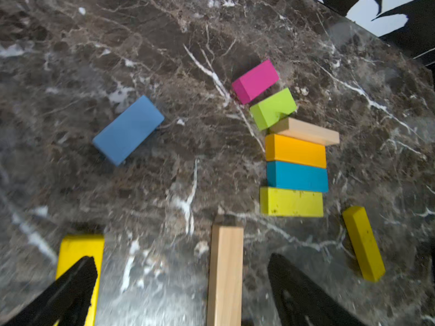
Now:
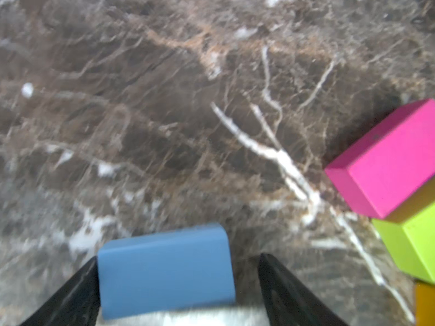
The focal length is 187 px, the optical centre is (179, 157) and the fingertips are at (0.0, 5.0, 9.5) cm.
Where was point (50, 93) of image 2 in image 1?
[96, 16]
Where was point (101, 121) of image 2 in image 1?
[126, 38]
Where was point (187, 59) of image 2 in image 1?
[171, 19]
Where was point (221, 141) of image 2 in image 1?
[188, 63]
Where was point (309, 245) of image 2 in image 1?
[225, 116]
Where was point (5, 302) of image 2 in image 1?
[70, 124]
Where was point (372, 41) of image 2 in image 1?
[250, 35]
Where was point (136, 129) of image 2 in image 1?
[145, 47]
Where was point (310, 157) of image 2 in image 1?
[226, 78]
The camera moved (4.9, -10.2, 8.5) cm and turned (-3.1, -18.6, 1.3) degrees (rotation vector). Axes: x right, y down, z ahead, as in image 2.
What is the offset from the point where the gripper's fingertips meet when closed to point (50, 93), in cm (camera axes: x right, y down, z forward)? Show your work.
Match in image 1: (96, 16)
Lens distortion: small
Corrected for the turn = (96, 16) rotated by (3.1, 18.6, -1.3) degrees = (157, 14)
Parallax in x = 157 - 50 = 107 px
Pixels from centre = 157 - 179 = -22 px
Depth = (focal length * move right - pixels from centre * move ahead) / parallax = (187 * 4.9 - (-22) * 8.5) / 107 = (916.3 - (-187)) / 107 = 1103.3 / 107 = 10.3 cm
Right of the camera: about -7.1 cm
Down from the camera: about -3.3 cm
Offset = (right, down, depth) - fingertips = (-7.1, -3.3, 10.3) - (0.0, 5.0, 9.5) = (-7.1, -8.3, 0.8) cm
Between the fingers? no
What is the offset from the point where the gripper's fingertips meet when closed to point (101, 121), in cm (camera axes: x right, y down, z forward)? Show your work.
Match in image 1: (126, 38)
Lens distortion: small, but non-square pixels can throw off triangulation
Depth: about 10.2 cm
Right of the camera = (x - centre x) * depth / focal length = (101 - 179) * 10.2 / 187 = -4.3 cm
Down from the camera = (y - centre y) * depth / focal length = (121 - 157) * 10.2 / 187 = -2.0 cm
Offset = (right, down, depth) - fingertips = (-4.3, -2.0, 10.2) - (0.0, 5.0, 9.5) = (-4.3, -7.0, 0.7) cm
Between the fingers? no
